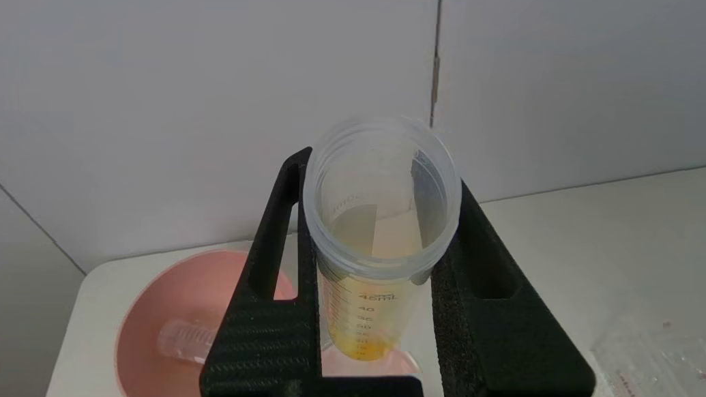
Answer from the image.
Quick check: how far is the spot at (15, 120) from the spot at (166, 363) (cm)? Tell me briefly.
Measured in 3D, the distance from the spot at (15, 120) to the spot at (166, 363) is 23.8 cm.
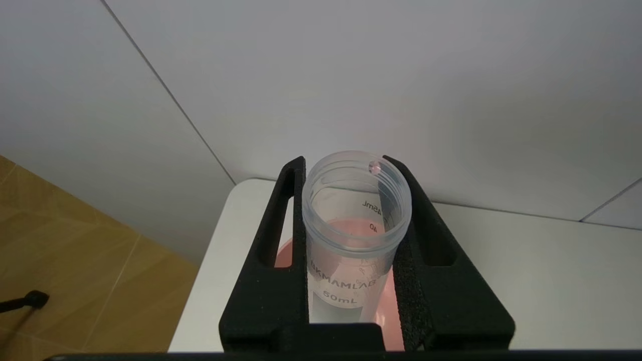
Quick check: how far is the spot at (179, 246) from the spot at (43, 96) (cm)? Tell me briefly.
Measured in 3D, the distance from the spot at (179, 246) to the spot at (43, 96) is 60.2 cm.
